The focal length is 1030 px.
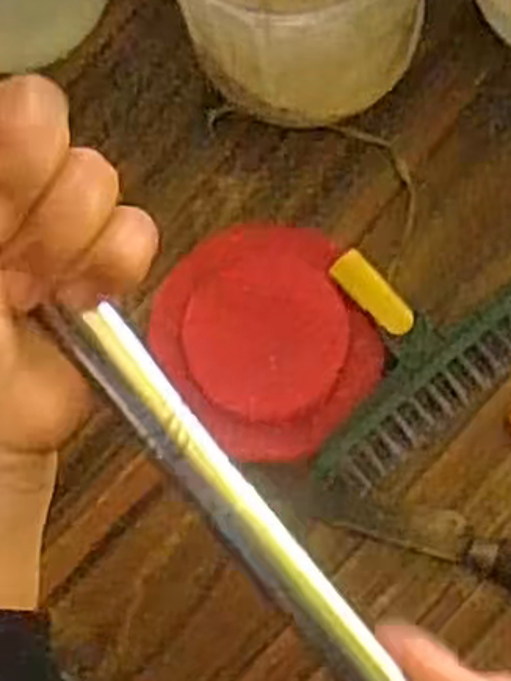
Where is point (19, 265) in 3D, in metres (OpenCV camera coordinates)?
(-0.059, -0.018, 0.266)

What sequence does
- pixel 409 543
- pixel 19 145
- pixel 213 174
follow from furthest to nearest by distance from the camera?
pixel 213 174 → pixel 409 543 → pixel 19 145

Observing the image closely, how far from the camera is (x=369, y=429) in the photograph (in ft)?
1.968

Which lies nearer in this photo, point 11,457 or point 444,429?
point 11,457

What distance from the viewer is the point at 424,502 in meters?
0.600

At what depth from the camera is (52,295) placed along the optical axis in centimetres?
27.0

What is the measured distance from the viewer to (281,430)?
0.600 metres

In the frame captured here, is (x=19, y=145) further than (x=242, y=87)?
No

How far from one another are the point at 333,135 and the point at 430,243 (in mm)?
88

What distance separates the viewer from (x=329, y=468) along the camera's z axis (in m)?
0.600

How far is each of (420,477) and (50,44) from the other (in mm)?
353

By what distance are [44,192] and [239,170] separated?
0.405 metres

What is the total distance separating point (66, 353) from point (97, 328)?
0.43 inches

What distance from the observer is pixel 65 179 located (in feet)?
0.887

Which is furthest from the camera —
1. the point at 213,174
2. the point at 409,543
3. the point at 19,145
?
the point at 213,174

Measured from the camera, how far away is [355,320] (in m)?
0.611

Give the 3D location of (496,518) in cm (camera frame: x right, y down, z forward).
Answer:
(14.3, 10.6, 60.6)

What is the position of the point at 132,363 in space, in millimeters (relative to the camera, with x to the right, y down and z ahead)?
(-34, 7, 287)

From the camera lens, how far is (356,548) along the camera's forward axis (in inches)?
23.61

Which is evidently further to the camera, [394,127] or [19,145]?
[394,127]

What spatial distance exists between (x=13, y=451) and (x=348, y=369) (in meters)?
0.351

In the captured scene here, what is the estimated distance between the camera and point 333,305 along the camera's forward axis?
612mm

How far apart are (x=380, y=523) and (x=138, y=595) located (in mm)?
155
